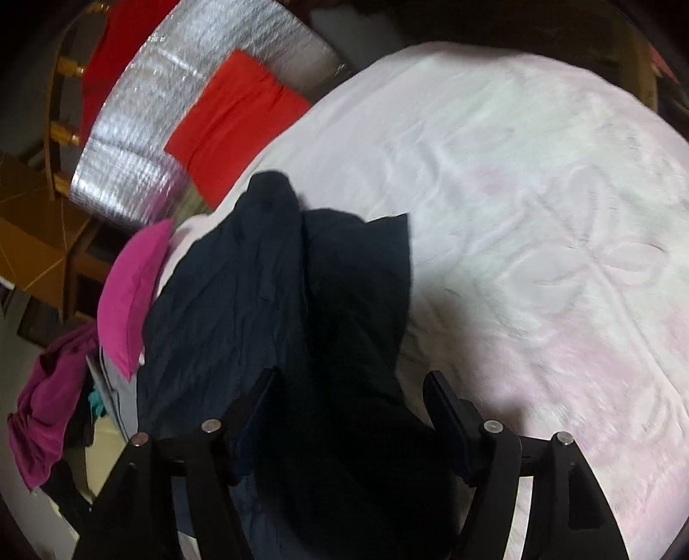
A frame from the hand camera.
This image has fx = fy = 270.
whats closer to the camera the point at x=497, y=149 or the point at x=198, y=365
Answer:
It's the point at x=497, y=149.
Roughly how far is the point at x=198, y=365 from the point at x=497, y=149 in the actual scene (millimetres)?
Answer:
Roughly 309 mm in a straight line.
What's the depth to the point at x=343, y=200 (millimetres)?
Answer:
259 mm.
